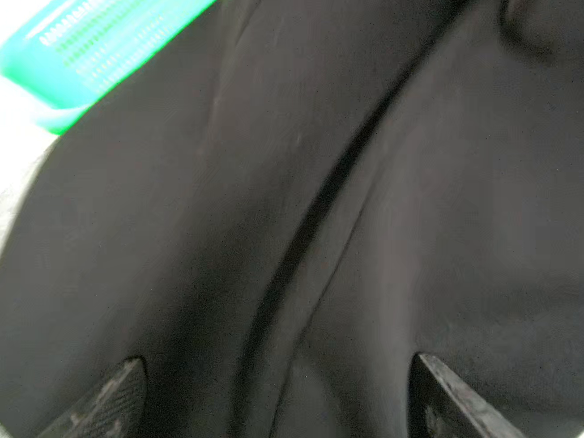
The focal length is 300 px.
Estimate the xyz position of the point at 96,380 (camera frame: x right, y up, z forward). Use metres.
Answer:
(-0.081, -0.062, 0.122)

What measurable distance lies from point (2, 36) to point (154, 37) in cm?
16.1

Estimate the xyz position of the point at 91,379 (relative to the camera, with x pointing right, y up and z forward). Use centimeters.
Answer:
(-8.3, -6.2, 12.2)

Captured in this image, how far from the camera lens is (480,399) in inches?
2.85

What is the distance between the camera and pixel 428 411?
0.282ft

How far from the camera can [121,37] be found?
0.355 meters

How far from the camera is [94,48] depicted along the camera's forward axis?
33.6 centimetres

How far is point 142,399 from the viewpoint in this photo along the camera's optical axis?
9.3 centimetres

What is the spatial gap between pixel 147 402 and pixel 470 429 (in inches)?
4.08

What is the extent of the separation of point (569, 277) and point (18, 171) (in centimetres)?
49.6

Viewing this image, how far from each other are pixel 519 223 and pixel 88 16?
43.5cm

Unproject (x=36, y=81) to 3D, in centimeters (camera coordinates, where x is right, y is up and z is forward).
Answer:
(-27.1, 13.6, 30.1)

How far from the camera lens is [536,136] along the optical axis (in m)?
0.091

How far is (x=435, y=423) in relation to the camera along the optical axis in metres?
0.083

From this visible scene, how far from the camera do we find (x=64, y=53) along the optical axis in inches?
12.43

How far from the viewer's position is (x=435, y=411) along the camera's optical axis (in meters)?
0.083
